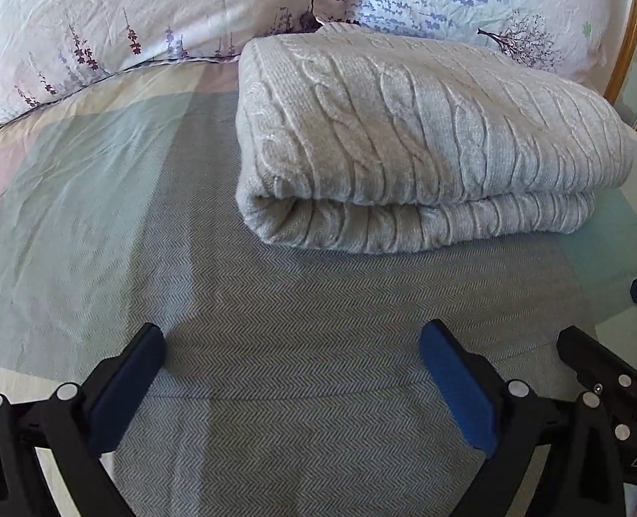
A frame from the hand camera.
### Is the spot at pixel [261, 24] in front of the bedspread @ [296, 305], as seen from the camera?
No.

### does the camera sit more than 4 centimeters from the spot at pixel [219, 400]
Yes.

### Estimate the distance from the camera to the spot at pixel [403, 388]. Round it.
Approximately 10 centimeters.

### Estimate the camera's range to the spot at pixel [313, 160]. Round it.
Approximately 10 centimeters.

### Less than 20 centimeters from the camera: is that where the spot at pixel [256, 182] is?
Yes.

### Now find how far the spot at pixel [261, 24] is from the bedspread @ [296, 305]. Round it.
Approximately 27 centimeters.

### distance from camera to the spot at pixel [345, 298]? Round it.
Approximately 12 centimeters.

